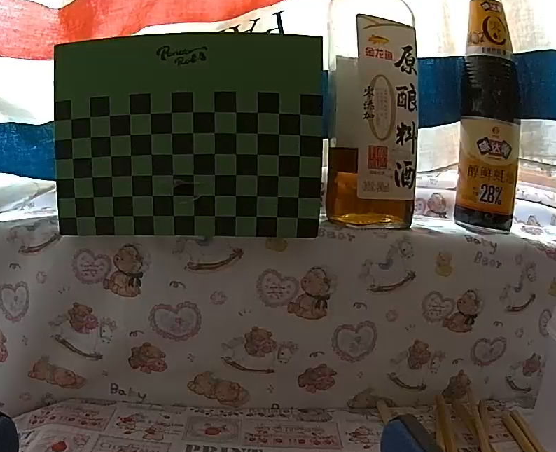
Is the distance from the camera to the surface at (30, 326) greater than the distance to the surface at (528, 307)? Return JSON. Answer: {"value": false}
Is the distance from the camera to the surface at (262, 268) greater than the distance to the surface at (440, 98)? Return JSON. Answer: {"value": false}
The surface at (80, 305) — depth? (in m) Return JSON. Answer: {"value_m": 0.285}
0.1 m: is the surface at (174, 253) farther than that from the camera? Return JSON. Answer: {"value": true}
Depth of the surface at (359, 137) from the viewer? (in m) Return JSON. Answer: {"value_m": 0.308}
